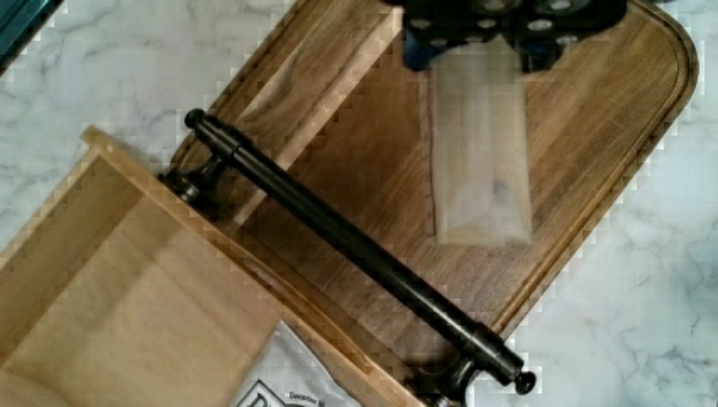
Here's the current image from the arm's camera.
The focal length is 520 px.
Depth check: which is nearer the camera, the long black metal bar handle at [339, 236] or the spot at pixel [212, 355]?
Answer:
long black metal bar handle at [339, 236]
How far away does the large dark brown wooden board at [593, 128] sit from the point where this was shot? Measure in centimetres. Digits only.
Answer:
42.4
What is the distance between the camera and the white marble counter at [102, 58]? Measure in centimetres. Digits only.
Answer:
49.7
